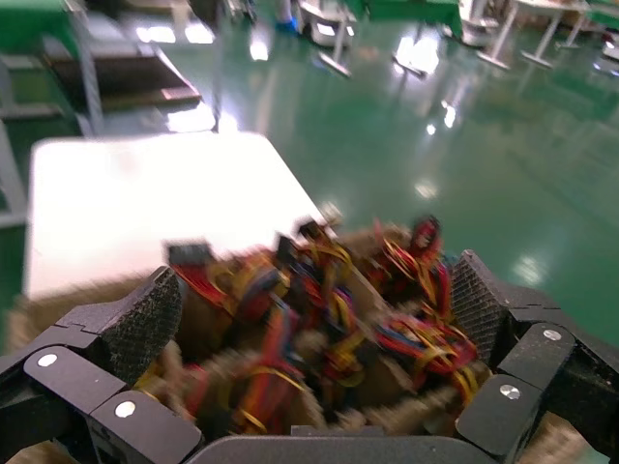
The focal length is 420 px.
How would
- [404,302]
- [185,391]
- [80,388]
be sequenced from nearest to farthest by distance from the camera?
1. [80,388]
2. [185,391]
3. [404,302]

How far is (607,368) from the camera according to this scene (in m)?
0.094

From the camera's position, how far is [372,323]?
0.405m

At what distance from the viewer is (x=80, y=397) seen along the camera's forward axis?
7.4cm

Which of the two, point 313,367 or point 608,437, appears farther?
point 313,367

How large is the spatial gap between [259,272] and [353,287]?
0.447 ft

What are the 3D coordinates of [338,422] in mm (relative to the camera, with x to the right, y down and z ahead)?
(26, 175, 385)

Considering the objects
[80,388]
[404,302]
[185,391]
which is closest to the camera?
[80,388]

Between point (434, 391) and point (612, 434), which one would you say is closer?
point (612, 434)

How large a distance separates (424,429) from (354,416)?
60 mm

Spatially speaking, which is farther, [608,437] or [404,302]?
[404,302]

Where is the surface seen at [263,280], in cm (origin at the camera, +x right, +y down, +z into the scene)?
(-3.9, 4.1, 35.5)

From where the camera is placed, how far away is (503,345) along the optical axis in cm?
11.7

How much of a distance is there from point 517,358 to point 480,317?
36 millimetres

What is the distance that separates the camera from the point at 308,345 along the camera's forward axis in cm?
37.7

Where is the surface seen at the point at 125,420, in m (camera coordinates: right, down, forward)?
(-0.031, 0.032, 0.069)

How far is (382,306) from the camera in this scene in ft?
1.405

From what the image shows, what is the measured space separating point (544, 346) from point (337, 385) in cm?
30.2

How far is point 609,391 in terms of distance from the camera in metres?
0.092

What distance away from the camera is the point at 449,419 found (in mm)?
377

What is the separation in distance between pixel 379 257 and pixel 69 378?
16.39 inches

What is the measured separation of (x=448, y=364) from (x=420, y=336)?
1.22 inches

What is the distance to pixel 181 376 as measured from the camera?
0.323 m
